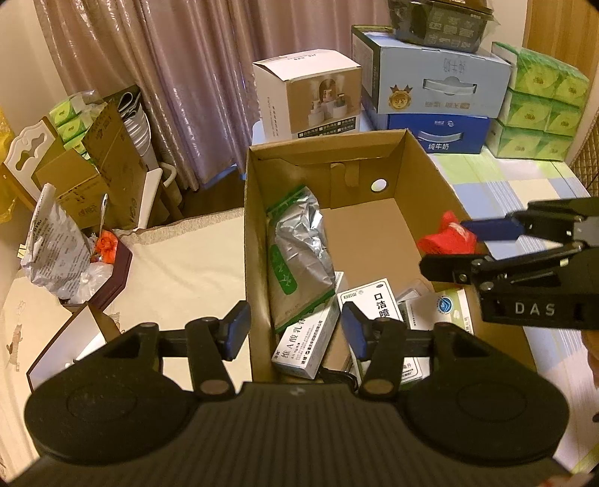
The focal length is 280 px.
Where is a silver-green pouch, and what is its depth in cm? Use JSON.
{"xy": [303, 255], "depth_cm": 30.8}
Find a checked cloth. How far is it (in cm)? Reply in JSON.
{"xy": [524, 180], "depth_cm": 43.9}
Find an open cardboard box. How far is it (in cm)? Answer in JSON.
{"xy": [247, 225], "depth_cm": 26.3}
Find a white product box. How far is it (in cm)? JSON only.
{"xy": [311, 97], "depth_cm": 37.0}
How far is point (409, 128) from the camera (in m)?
0.46
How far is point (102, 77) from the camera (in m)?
1.05
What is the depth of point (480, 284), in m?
0.12
